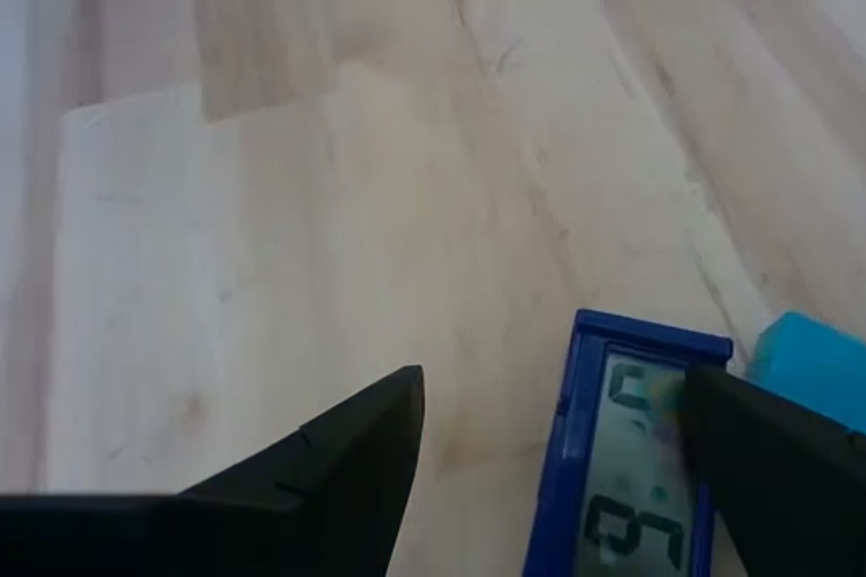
If this shot were displayed mirrored, like a selfie preview, is the blue digital clock at (624, 510) on the left or right of the teal plastic block at (828, 371)?
right
If a sheet slid horizontally across the camera's lens and covered the teal plastic block at (828, 371) before the blue digital clock at (624, 510), which side did it come in from, left or right?
right
